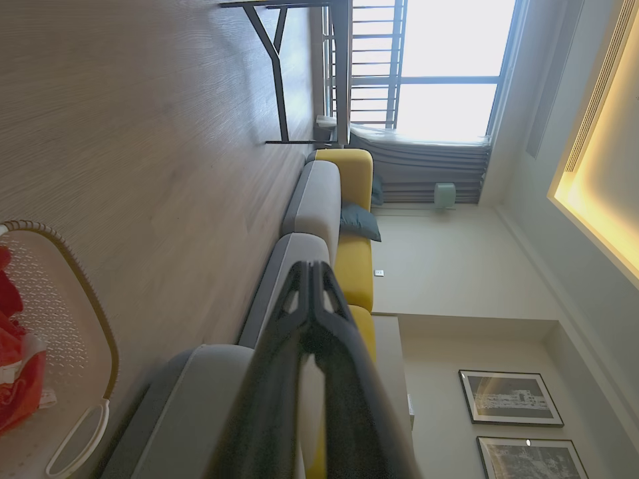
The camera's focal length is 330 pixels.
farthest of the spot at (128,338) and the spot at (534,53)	The spot at (534,53).
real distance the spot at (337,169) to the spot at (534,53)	2.23 m.
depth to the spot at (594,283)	2.43 m.
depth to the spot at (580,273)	2.59 m.
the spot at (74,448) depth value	0.40 m.
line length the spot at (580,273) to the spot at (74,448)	3.26 m.
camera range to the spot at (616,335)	2.22 m.
